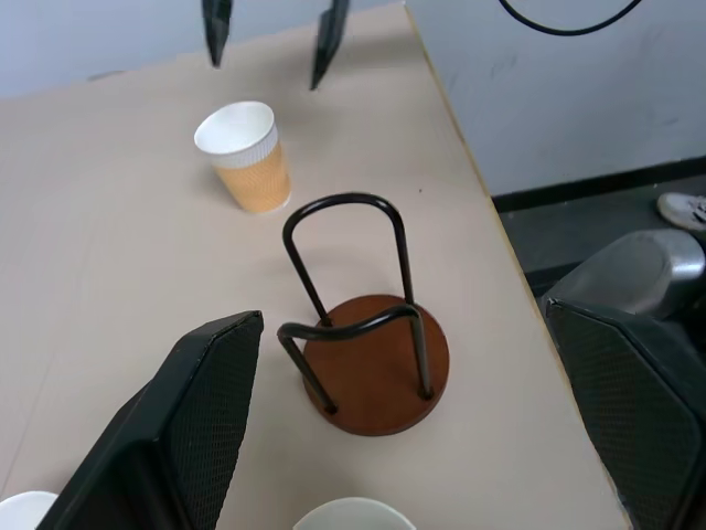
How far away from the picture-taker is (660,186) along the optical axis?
108.9cm

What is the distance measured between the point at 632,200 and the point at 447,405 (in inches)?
42.04

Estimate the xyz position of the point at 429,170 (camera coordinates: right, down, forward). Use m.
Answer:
(0.069, -0.088, 0.395)

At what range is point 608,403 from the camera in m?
0.080

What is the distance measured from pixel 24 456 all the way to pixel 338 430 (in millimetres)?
228

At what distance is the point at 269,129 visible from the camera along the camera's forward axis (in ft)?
1.127

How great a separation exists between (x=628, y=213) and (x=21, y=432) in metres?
1.219

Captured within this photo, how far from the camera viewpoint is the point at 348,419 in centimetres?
27.0

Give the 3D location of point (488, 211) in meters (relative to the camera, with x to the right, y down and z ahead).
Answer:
(0.112, -0.046, 0.360)

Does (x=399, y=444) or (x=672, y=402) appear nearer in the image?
(x=672, y=402)

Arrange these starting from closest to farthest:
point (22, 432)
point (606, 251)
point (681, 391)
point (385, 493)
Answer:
point (681, 391)
point (385, 493)
point (22, 432)
point (606, 251)

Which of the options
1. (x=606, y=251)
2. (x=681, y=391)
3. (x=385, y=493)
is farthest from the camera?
(x=606, y=251)

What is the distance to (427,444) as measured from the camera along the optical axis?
260 mm

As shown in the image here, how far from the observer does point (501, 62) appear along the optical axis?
0.815 metres

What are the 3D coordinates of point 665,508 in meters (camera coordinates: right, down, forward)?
(0.047, 0.037, 0.065)

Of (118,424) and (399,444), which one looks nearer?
(118,424)

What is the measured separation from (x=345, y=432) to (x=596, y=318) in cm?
21.4

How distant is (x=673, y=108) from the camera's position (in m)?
0.953

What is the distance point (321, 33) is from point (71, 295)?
1.013 ft

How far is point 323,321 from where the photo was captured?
306 mm

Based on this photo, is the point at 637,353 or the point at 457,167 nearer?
the point at 637,353

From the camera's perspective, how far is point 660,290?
39.0 cm
